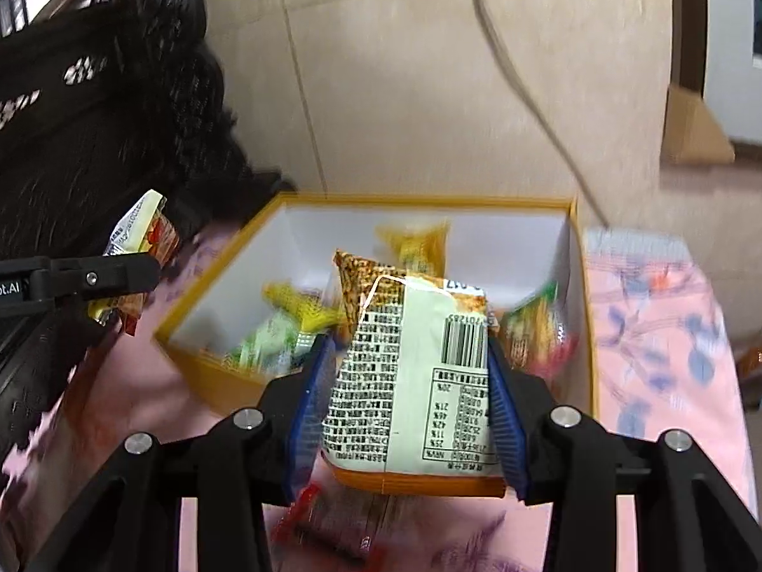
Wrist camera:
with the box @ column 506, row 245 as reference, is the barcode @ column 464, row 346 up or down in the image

down

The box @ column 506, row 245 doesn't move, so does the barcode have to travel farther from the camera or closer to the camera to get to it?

farther

